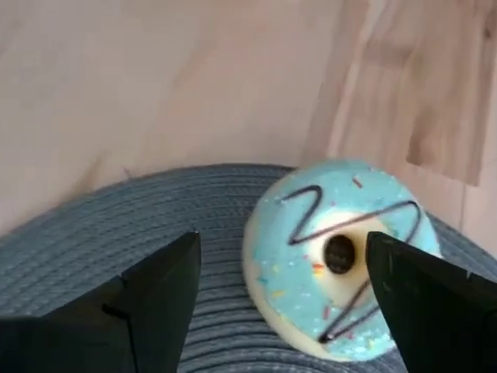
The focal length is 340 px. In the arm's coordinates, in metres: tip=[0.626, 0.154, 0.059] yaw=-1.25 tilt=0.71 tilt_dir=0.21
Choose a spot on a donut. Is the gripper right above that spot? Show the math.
Donut: pixel (334, 258)
Going straight down, the gripper lands at: (276, 257)
Gap right in the picture ≈ 0.025 m
Gap up in the picture ≈ 0.000 m
Picture right, in the arm's axes = (cos(yaw), sin(yaw)) = (cos(-1.25), sin(-1.25)) = (0.315, -0.949)
Picture up, in the arm's axes = (-sin(yaw), cos(yaw)) = (0.949, 0.315)
Move = gap right * picture right + gap up * picture up = 0.025 * (0.315, -0.949) + 0.000 * (0.949, 0.315) = (0.008, -0.024) m
New position = tip + move = (0.626, 0.154) + (0.008, -0.024) = (0.634, 0.130) m
Length of the move = sqrt(0.008^2 + (-0.024)^2) = 0.025 m
Lined up (within 0.02 m)? 0.025 >= 0.02, so no
